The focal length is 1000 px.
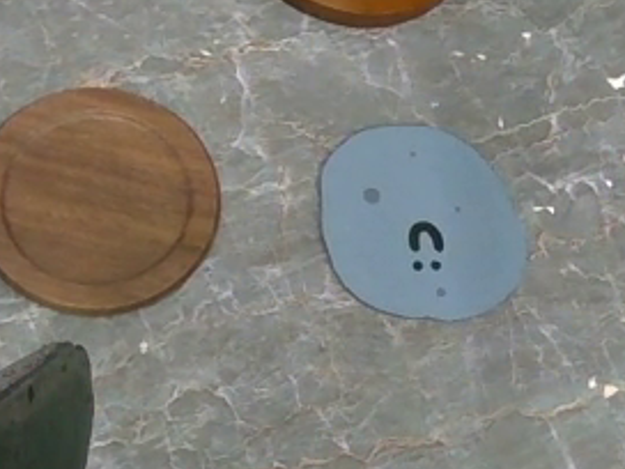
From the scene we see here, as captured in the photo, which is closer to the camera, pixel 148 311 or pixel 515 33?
pixel 148 311

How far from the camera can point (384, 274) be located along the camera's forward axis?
0.39 metres

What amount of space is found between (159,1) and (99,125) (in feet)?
0.21

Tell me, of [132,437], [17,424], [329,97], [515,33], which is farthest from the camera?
[515,33]

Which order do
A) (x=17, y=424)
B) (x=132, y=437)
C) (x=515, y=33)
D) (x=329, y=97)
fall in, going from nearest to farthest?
(x=17, y=424) → (x=132, y=437) → (x=329, y=97) → (x=515, y=33)

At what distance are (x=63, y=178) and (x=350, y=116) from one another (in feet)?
0.38

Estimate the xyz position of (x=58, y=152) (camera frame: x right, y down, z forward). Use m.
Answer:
(-0.094, -0.030, 0.377)

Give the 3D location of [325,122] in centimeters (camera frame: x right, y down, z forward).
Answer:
(0.6, -4.6, 40.8)

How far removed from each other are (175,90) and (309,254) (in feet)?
0.28

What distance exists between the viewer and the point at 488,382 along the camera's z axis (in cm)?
38.0

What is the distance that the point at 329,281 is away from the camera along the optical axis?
1.261 feet

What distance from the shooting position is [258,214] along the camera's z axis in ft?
1.28

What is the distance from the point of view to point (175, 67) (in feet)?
1.33

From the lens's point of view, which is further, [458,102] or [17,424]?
[458,102]

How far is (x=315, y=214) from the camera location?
39.3cm

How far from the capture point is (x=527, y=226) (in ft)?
1.33

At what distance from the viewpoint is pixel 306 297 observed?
0.38m

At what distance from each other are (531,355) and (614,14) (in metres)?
0.17

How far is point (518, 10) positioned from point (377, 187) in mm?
116

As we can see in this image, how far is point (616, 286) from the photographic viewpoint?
1.329 ft

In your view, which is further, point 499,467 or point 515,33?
point 515,33

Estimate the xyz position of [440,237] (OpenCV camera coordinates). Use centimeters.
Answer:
(5.2, 0.1, 39.7)

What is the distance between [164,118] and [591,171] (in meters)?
0.18
